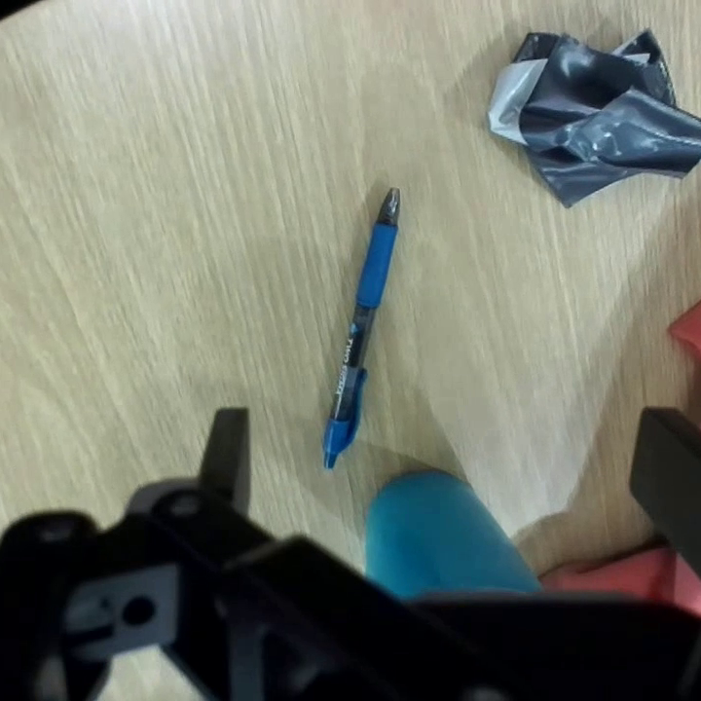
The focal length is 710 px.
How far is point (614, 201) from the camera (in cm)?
32.7
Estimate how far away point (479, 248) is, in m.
0.329
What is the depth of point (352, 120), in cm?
30.4
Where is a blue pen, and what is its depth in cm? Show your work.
Position in the image: (345, 415)
Edge pixels: (332, 468), (395, 188)
Span in the image = sqrt((395 - 332)^2 + (468 - 188)^2) = 287 px
Real span: about 13.7 cm
Depth = focal length * real span / span in the image = 710 * 13.7 / 287 = 33.9 cm
